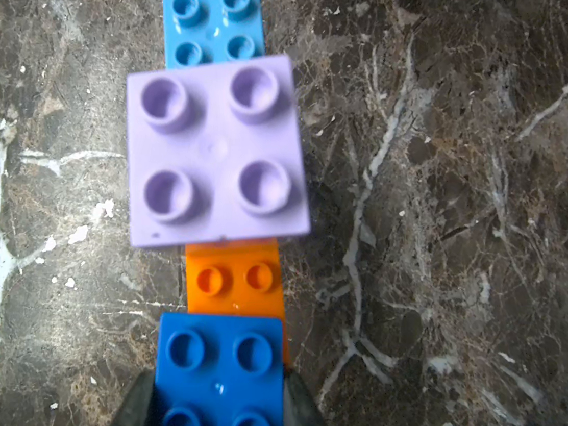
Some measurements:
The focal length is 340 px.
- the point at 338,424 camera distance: 21 centimeters.
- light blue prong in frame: Yep.
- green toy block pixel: No green toy block in view.
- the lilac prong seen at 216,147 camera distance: 6 centimeters.
